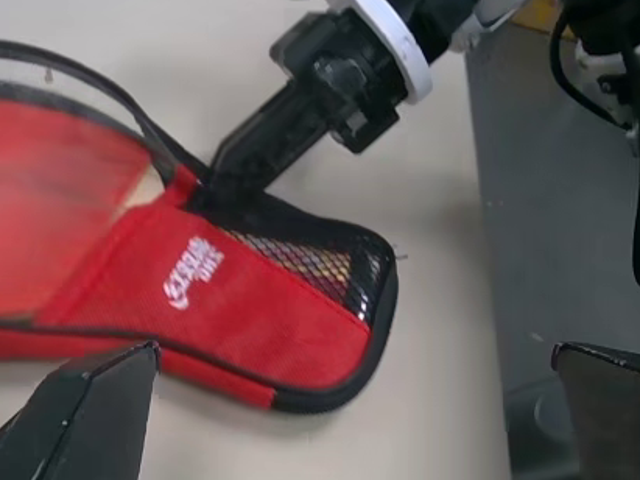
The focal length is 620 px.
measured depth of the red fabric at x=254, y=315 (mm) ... 238
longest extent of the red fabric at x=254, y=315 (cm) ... 11.4
